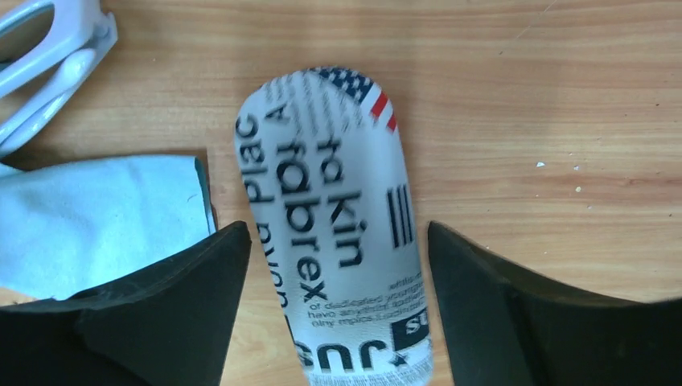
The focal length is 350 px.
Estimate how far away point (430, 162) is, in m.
0.162
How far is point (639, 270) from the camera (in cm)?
19.6
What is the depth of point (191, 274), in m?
0.093
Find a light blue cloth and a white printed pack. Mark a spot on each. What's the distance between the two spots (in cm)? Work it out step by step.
Light blue cloth: pixel (100, 216), depth ≈ 14.6 cm
White printed pack: pixel (318, 146), depth ≈ 11.9 cm
Offset across the image ≈ 9.8 cm
Depth offset = 14.6 - 11.9 = 2.7 cm
Straight-line distance = sqrt(offset across the image^2 + depth offset^2) = sqrt(9.8^2 + 2.7^2) = 10.2 cm
